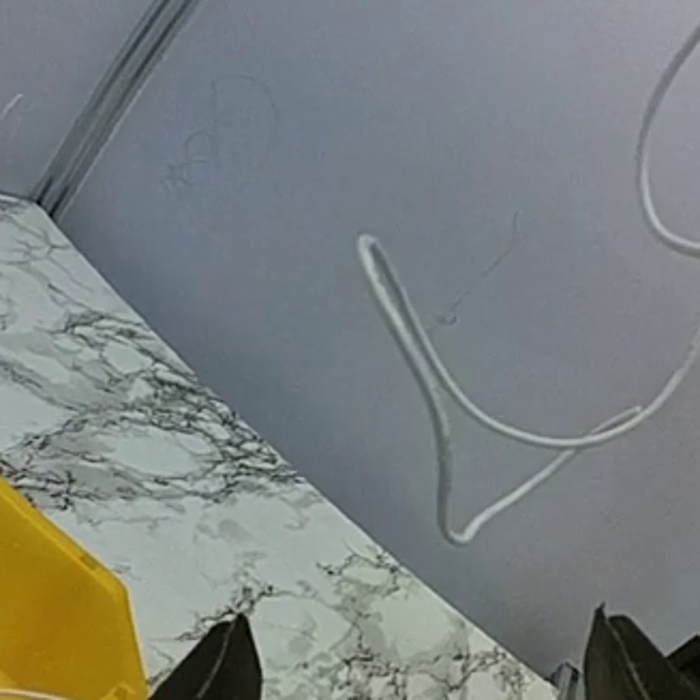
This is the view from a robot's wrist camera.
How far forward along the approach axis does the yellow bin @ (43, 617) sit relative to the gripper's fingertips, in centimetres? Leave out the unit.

9.2

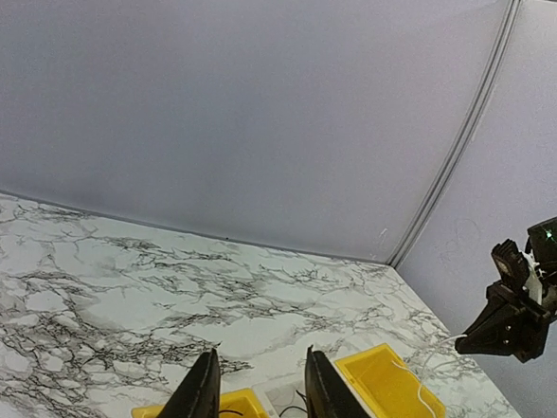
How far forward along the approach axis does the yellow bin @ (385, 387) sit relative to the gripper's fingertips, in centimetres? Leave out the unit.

17.9

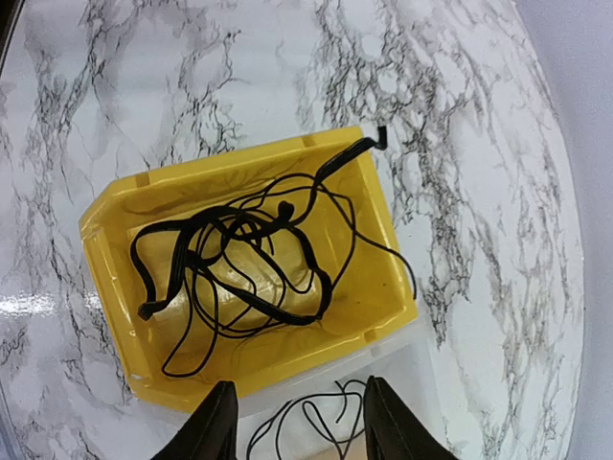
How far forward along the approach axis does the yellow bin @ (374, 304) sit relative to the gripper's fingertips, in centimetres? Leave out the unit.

9.3

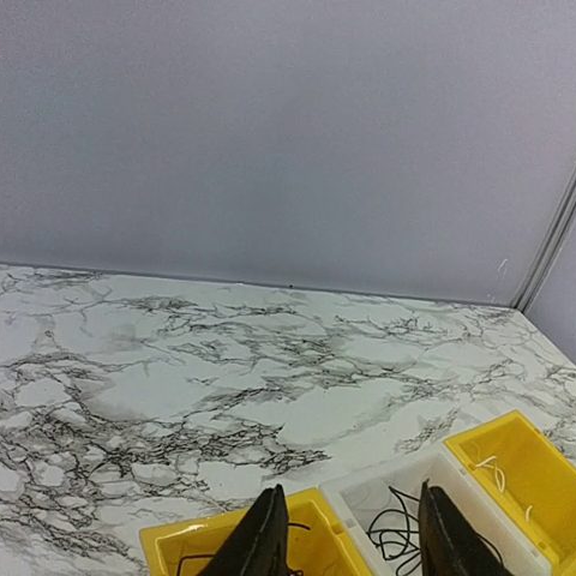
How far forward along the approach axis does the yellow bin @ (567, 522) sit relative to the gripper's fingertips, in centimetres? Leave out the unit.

13.6

